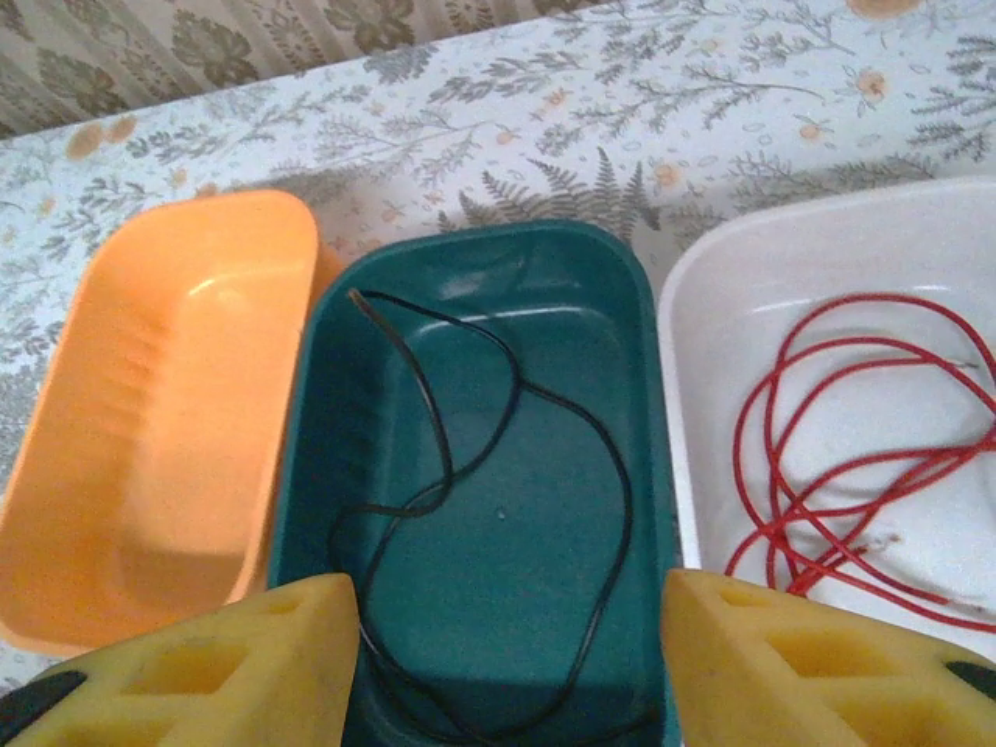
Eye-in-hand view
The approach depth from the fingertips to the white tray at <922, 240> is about 18.2 centimetres.
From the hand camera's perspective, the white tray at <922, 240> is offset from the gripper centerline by 1.5 centimetres up.
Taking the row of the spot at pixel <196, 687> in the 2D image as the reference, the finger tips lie above it.
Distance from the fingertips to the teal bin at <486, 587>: 20.4 centimetres.
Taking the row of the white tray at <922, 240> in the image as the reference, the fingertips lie below it.
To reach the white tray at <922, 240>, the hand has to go right.
